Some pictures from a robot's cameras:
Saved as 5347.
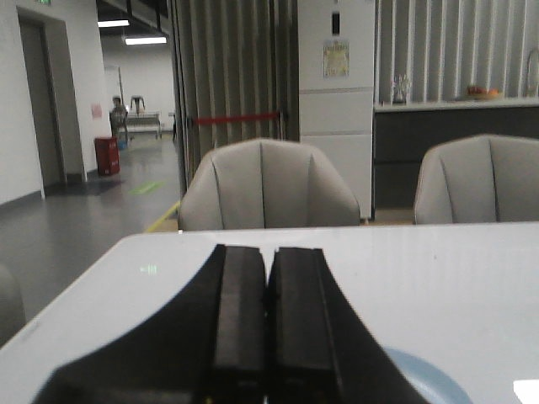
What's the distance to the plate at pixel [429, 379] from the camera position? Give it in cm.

~41.5 cm

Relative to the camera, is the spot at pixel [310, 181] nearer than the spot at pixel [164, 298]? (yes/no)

No

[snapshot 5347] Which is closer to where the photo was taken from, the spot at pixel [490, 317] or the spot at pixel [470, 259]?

The spot at pixel [490, 317]

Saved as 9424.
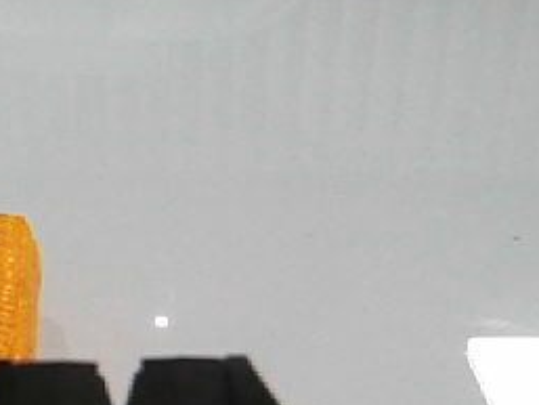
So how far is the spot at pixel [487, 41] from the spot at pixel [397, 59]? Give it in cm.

~8.0 cm

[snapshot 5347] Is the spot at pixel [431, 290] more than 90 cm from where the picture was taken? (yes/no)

No

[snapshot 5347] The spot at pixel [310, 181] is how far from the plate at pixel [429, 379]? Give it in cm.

~77.6 cm

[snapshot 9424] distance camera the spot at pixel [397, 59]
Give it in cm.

~73.4 cm

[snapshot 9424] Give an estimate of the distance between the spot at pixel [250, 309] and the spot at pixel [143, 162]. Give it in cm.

~14.7 cm

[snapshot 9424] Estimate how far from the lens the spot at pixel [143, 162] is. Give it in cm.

~56.7 cm

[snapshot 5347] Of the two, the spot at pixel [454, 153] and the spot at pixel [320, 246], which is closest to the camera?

The spot at pixel [320, 246]

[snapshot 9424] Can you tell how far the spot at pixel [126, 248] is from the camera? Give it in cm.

~48.6 cm

